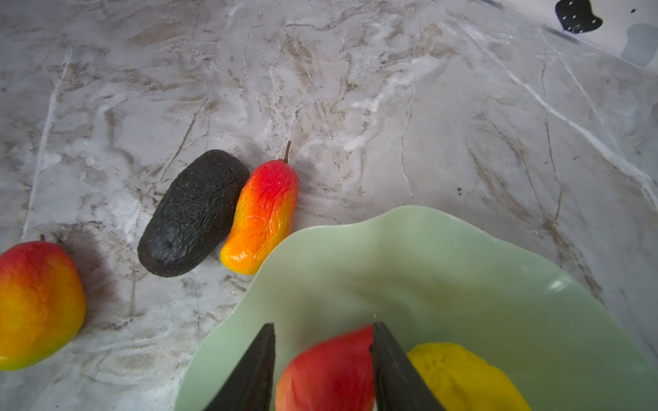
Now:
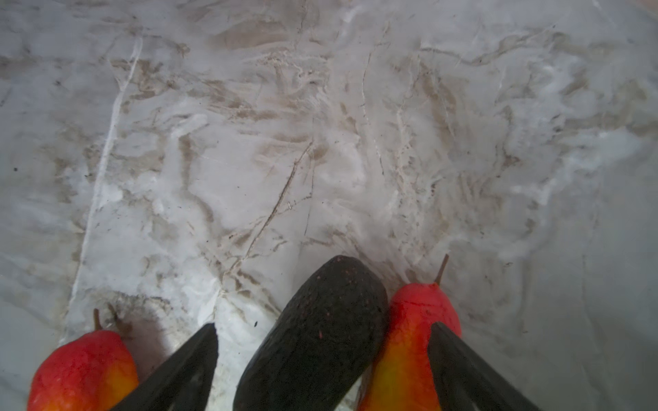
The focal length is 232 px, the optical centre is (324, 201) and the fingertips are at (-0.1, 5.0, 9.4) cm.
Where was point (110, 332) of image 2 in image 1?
[52, 243]
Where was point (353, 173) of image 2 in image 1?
[238, 113]
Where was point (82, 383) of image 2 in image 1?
[28, 260]
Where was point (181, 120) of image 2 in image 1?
[105, 99]
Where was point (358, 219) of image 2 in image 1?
[243, 142]
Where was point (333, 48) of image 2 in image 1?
[221, 34]
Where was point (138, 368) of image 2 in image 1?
[78, 269]
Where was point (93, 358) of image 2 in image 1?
[36, 249]
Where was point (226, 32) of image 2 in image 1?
[138, 35]
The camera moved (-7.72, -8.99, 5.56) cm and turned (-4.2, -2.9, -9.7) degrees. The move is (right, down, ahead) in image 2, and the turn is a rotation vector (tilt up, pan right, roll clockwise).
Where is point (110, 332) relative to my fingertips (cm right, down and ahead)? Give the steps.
Same point in image 1: (52, 243)
Lens distortion: small
With the camera's turn undone = (52, 243) rotated by (4.2, 2.9, 9.7) degrees = (78, 181)
Disparity in y = 181 − 332 = -151 px
Pixels from centre = 181 − 201 = -20 px
Depth = (focal length × move down − pixels from centre × move ahead) ÷ disparity = (232 × (-8.99) − (-20) × 5.56) ÷ (-151) = (-2085.68 − (-111.2)) ÷ (-151) = -1974.48 ÷ (-151) = 13.1 cm
Right of the camera ≈ -12.1 cm
Down from the camera ≈ 6.9 cm
Offset = (right, down, depth) − fingertips = (-12.1, 6.9, 13.1) − (-0.1, 5.0, 9.4) = (-12.0, 1.9, 3.7) cm
Would the fingertips close on that exact spot? no
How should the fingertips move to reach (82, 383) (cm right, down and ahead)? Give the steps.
Same point in image 1: (28, 260)
Lens distortion: small
With the camera's turn undone = (28, 260) rotated by (4.2, 2.9, 9.7) degrees = (55, 193)
Disparity in y = 193 − 383 = -190 px
Pixels from centre = 193 − 201 = -8 px
Depth = (focal length × move down − pixels from centre × move ahead) ÷ disparity = (232 × (-8.99) − (-8) × 5.56) ÷ (-190) = (-2085.68 − (-44.48)) ÷ (-190) = -2041.2 ÷ (-190) = 10.7 cm
Right of the camera ≈ -11.2 cm
Down from the camera ≈ 7.9 cm
Offset = (right, down, depth) − fingertips = (-11.2, 7.9, 10.7) − (-0.1, 5.0, 9.4) = (-11.1, 2.9, 1.3) cm
Would the fingertips close on that exact spot? no
